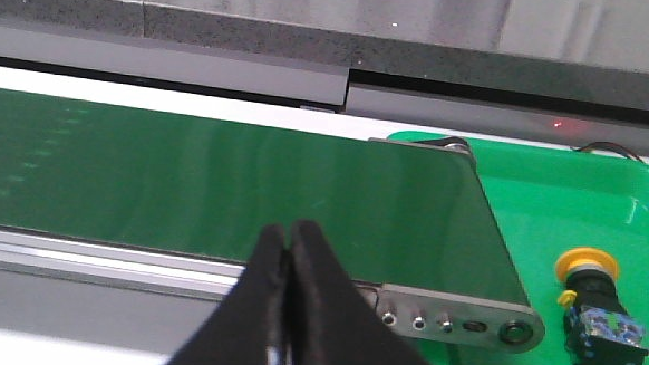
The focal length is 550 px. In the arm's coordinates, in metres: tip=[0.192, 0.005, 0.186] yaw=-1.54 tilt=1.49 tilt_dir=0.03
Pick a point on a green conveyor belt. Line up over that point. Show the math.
Green conveyor belt: at (193, 179)
Spot straight below the gripper: below the picture
Gap right in the picture ≈ -0.058 m
Gap up in the picture ≈ 0.198 m
Picture right, in the arm's axes = (cos(yaw), sin(yaw)) = (cos(-1.54), sin(-1.54)) = (0.031, -1.000)
Picture up, in the arm's axes = (-sin(yaw), cos(yaw)) = (1.000, 0.031)
Move = gap right × picture right + gap up × picture up = -0.058 × (0.031, -1.000) + 0.198 × (1.000, 0.031) = (0.196, 0.064) m
New position = tip + move = (0.192, 0.005) + (0.196, 0.064) = (0.388, 0.069) m
Distance to move = √(0.196² + 0.064²) = 0.206 m
Lined up already (within 0.02 m)? 0.206 ≥ 0.02, so no
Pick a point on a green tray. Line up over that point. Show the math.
Green tray: at (538, 197)
Spot straight below the gripper: below the picture
Gap right in the picture ≈ 0.226 m
Gap up in the picture ≈ 0.325 m
Picture right, in the arm's axes = (cos(yaw), sin(yaw)) = (cos(-1.54), sin(-1.54)) = (0.031, -1.000)
Picture up, in the arm's axes = (-sin(yaw), cos(yaw)) = (1.000, 0.031)
Move = gap right × picture right + gap up × picture up = 0.226 × (0.031, -1.000) + 0.325 × (1.000, 0.031) = (0.332, -0.216) m
New position = tip + move = (0.192, 0.005) + (0.332, -0.216) = (0.524, -0.211) m
Distance to move = √(0.332² + (-0.216)²) = 0.396 m
Lined up already (within 0.02 m)? 0.396 ≥ 0.02, so no
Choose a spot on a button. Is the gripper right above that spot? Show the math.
Button: at (593, 301)
Spot straight below the gripper: below the picture
Gap right in the picture ≈ 0.187 m
Gap up in the picture ≈ 0.163 m
Picture right, in the arm's axes = (cos(yaw), sin(yaw)) = (cos(-1.54), sin(-1.54)) = (0.031, -1.000)
Picture up, in the arm's axes = (-sin(yaw), cos(yaw)) = (1.000, 0.031)
Move = gap right × picture right + gap up × picture up = 0.187 × (0.031, -1.000) + 0.163 × (1.000, 0.031) = (0.169, -0.182) m
New position = tip + move = (0.192, 0.005) + (0.169, -0.182) = (0.361, -0.177) m
Distance to move = √(0.169² + (-0.182)²) = 0.248 m
Lined up (within 0.02 m)? 0.248 ≥ 0.02, so no
